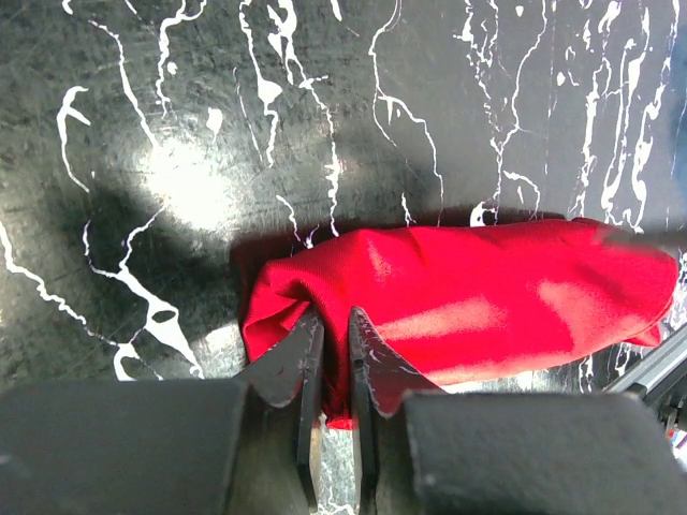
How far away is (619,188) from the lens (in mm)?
288

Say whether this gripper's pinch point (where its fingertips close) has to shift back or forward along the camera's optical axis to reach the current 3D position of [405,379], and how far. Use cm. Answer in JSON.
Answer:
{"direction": "back", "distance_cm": 6.6}

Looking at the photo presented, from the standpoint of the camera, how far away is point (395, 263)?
0.542 ft

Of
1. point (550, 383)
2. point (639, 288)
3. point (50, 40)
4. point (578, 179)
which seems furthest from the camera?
point (550, 383)

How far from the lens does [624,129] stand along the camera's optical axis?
0.27 m

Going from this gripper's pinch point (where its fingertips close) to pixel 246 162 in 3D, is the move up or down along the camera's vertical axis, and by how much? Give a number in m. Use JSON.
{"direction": "up", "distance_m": 0.053}

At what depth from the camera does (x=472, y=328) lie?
18.0 cm

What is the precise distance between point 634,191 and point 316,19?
0.902 ft

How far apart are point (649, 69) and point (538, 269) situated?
0.601 ft

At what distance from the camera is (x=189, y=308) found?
0.467ft

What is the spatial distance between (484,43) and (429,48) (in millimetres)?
34

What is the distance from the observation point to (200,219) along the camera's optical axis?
137mm

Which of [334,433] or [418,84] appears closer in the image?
[418,84]

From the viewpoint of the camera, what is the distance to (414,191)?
0.607 ft

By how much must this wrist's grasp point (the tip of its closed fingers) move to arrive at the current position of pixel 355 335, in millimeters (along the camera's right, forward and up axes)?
(5, -36, -1)

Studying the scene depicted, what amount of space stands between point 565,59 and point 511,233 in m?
0.10

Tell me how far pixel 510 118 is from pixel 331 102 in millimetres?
105

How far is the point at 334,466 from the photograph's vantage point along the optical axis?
7.88 inches

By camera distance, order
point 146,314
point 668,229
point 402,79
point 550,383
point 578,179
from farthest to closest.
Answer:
1. point 668,229
2. point 550,383
3. point 578,179
4. point 402,79
5. point 146,314

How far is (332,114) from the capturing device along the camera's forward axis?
0.15 m

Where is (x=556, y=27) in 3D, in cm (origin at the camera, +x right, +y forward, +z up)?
(10.8, 21.1, 11.9)

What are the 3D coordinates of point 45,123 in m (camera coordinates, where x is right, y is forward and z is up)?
(-0.079, 0.109, 0.036)

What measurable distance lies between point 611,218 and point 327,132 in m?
0.24

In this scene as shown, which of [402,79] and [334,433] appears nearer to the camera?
[402,79]

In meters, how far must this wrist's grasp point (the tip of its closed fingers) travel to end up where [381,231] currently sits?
0.04

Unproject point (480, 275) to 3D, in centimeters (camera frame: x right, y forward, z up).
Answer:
(6.0, 18.4, -0.6)

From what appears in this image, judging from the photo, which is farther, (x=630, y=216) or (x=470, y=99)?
(x=630, y=216)
